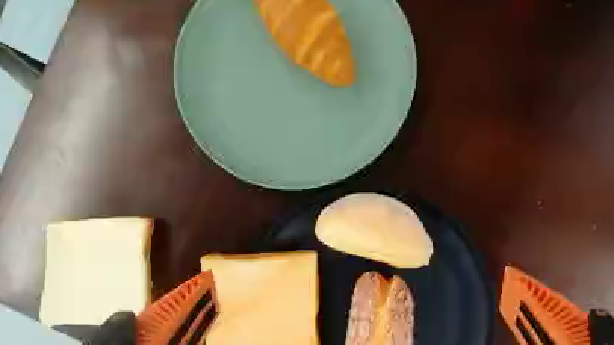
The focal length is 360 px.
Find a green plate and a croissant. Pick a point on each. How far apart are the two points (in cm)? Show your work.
Green plate: pixel (286, 130), depth ≈ 39.9 cm
Croissant: pixel (303, 23), depth ≈ 36.0 cm
Difference in the image plane ≈ 10.2 cm
Depth difference = 39.9 − 36.0 = 3.9 cm
Distance = √(difference in the image plane² + depth difference²) = √(10.2² + 3.9²) = 10.9 cm
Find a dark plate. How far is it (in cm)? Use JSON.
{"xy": [451, 289], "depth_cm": 38.0}
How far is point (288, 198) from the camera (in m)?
0.40
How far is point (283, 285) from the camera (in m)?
0.36
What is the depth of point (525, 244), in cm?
38.4
